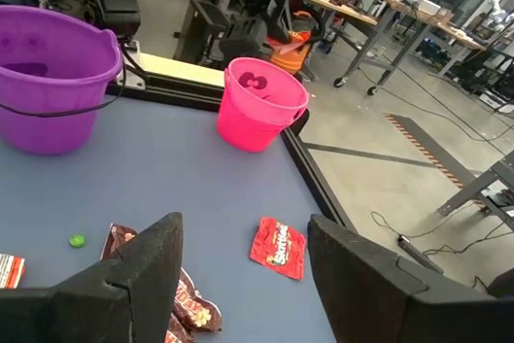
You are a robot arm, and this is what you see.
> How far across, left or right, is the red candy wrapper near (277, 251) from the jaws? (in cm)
About 6.8 centimetres right.
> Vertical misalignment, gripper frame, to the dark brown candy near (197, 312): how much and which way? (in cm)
About 18.4 centimetres down.
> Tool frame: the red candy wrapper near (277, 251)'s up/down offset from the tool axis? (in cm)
Roughly 19.2 centimetres down.
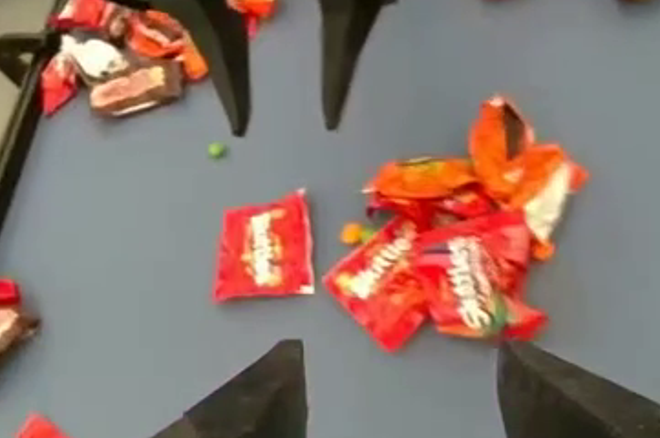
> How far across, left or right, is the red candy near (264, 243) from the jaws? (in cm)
About 7.2 centimetres left.
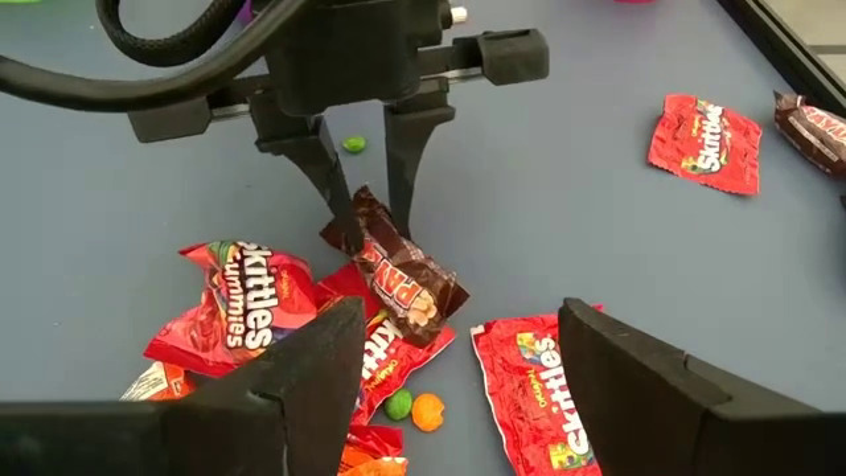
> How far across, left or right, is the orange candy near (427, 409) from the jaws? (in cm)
About 1.0 centimetres left.
